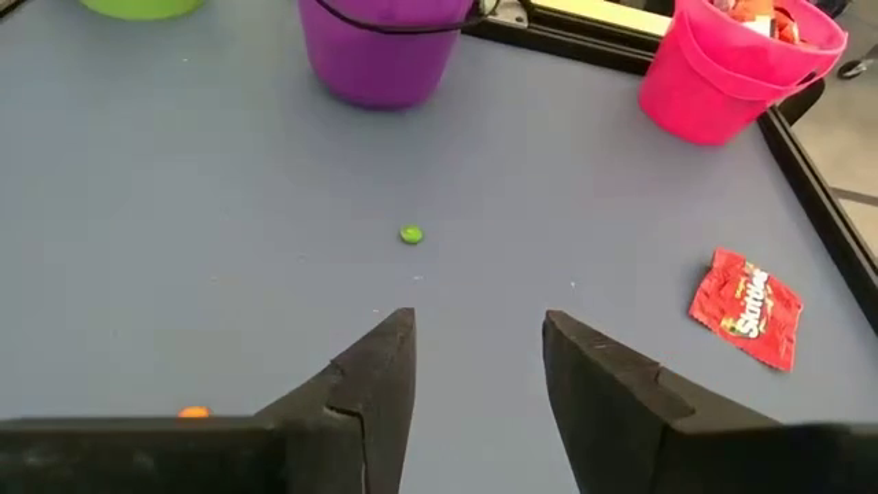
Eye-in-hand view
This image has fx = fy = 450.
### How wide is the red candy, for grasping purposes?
It measures about 7.4 centimeters.

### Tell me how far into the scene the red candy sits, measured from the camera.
It's roughly 32.3 centimeters from the lens.

